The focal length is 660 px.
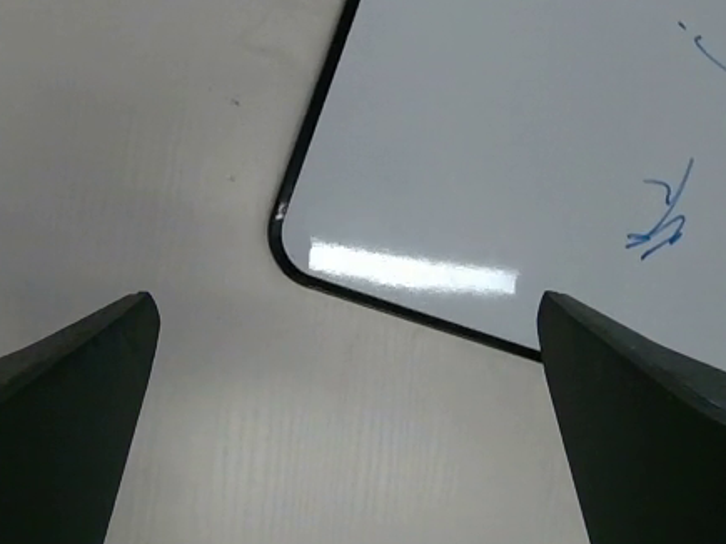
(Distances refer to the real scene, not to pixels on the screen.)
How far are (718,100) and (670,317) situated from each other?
0.116 meters

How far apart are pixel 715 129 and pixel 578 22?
0.094m

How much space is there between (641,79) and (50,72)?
10.92 inches

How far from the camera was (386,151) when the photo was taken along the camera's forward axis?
0.981ft

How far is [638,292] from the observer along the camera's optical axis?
0.334m

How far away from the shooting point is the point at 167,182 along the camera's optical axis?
0.915 ft

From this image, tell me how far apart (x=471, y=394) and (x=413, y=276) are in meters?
0.065

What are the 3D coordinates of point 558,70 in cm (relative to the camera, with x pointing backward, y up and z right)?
(-31.4, 9.8, 9.5)

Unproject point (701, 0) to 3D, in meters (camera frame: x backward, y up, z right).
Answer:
(-0.330, 0.140, 0.175)

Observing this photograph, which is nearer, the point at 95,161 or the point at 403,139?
the point at 95,161

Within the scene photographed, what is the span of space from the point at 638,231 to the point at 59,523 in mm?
300

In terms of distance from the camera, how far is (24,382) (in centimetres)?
9.5

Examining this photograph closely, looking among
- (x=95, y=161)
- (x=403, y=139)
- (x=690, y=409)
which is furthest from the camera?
(x=403, y=139)

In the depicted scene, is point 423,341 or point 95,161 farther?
point 423,341

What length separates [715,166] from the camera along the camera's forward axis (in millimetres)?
338

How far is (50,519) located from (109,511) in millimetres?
26

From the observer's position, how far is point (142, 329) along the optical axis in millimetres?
146

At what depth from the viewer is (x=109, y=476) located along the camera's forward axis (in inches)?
4.99

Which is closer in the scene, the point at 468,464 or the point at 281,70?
the point at 281,70

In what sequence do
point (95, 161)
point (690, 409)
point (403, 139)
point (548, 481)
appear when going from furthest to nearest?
point (548, 481) → point (403, 139) → point (95, 161) → point (690, 409)

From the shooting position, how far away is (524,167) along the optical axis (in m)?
0.315

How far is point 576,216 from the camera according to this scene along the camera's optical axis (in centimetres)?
32.3

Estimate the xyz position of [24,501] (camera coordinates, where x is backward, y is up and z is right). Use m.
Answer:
(-0.095, -0.033, -0.049)
